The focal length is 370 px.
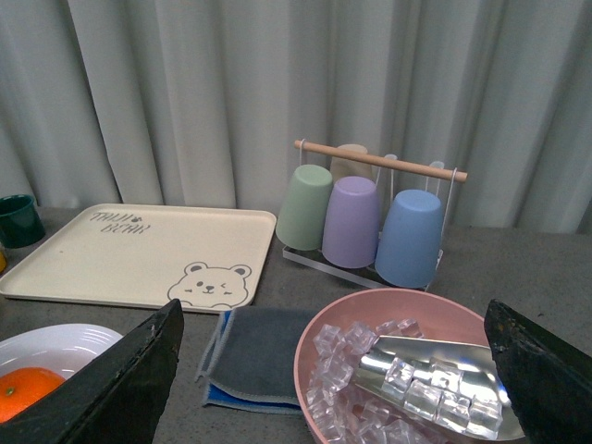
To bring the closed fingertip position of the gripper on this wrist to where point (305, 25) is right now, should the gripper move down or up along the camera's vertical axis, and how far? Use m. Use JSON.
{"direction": "up", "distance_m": 0.323}

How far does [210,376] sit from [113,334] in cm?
12.9

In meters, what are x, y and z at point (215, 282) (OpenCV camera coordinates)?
(-0.121, 0.084, 0.552)

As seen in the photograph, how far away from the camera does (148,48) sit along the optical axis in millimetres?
596

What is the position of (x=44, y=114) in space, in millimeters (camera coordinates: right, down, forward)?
(-441, -197, 639)

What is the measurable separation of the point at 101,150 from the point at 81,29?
0.210 metres

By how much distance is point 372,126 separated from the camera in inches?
24.50

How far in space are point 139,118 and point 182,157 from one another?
9.8cm

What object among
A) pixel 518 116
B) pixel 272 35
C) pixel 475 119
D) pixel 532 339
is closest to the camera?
pixel 532 339

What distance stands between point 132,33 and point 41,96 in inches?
7.74

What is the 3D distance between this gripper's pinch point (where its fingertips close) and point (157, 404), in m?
0.047

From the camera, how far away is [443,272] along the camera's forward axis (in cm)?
57.8

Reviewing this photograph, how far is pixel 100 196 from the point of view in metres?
0.741

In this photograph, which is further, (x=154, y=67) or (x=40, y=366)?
(x=154, y=67)

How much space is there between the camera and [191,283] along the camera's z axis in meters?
0.551

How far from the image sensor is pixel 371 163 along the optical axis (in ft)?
1.759

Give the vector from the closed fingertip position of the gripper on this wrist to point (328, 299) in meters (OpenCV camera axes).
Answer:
(0.038, 0.081, 0.425)

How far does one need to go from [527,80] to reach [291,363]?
1.832ft

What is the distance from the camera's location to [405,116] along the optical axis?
654mm

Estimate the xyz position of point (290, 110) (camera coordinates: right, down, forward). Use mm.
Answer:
(-9, -191, 606)

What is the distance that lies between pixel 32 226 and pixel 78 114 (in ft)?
0.706

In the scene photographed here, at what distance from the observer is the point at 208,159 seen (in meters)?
0.668

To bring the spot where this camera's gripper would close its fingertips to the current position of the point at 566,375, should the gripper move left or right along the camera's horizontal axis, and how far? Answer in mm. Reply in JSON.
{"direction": "right", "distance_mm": 46}

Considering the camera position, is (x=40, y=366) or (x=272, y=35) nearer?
(x=40, y=366)

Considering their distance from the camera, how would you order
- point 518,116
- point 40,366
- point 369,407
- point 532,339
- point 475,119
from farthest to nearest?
point 475,119, point 518,116, point 40,366, point 369,407, point 532,339

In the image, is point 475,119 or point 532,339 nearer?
point 532,339

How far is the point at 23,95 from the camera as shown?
2.106ft
